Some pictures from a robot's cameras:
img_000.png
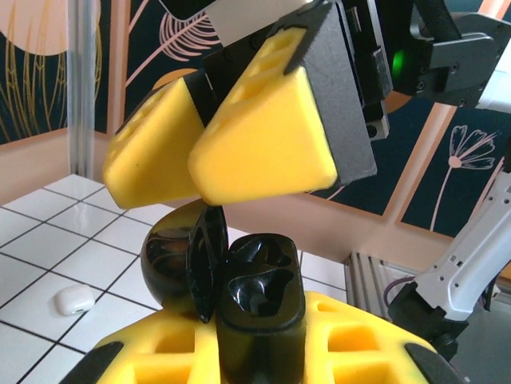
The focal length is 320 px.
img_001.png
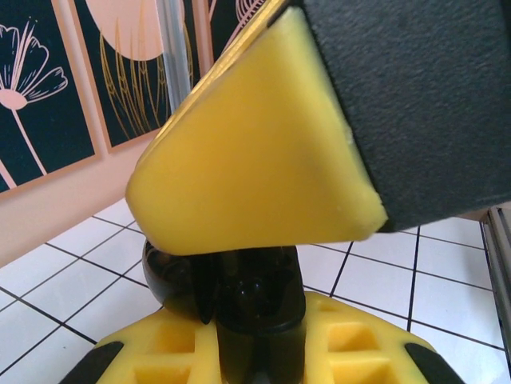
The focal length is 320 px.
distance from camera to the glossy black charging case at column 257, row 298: 0.073 m.
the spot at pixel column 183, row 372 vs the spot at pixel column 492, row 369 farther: The spot at pixel column 492, row 369.
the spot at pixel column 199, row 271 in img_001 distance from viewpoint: 0.070 m.
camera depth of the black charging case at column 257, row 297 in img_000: 0.079 m.
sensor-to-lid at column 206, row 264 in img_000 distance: 0.077 m.
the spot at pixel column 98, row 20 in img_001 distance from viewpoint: 0.607 m.
